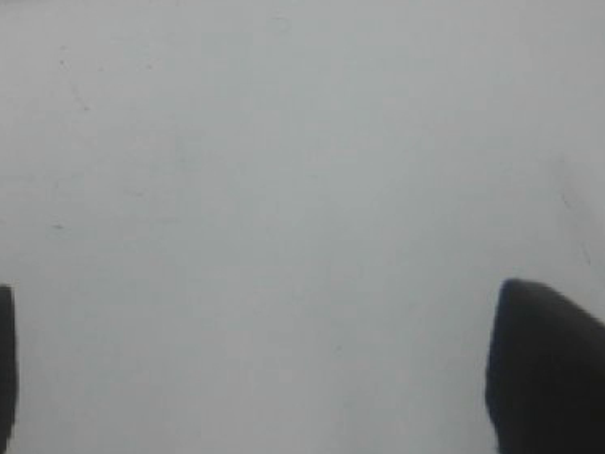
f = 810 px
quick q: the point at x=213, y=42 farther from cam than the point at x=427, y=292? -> Yes.
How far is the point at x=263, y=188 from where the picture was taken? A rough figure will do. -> 17 inches.
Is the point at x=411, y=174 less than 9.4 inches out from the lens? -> No.
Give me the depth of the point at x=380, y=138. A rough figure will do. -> 18 inches.
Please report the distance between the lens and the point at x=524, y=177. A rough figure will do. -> 17 inches.
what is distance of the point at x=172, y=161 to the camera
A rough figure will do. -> 17 inches.
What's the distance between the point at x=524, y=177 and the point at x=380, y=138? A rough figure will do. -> 3 inches.
